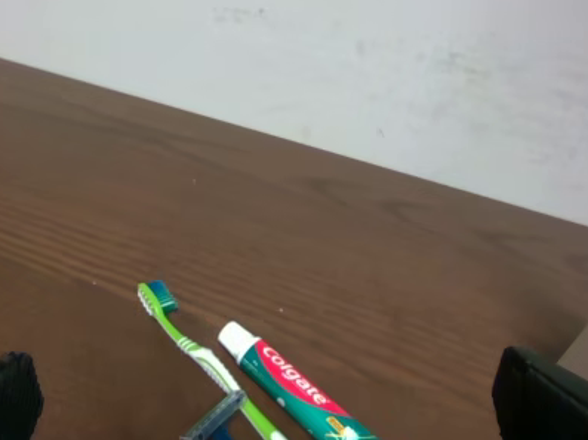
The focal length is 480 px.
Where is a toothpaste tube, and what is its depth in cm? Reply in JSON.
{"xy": [289, 387], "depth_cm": 27.6}
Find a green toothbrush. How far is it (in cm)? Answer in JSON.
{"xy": [154, 294], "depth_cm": 33.0}
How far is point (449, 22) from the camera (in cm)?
52.1
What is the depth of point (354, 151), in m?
0.616
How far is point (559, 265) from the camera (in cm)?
49.6
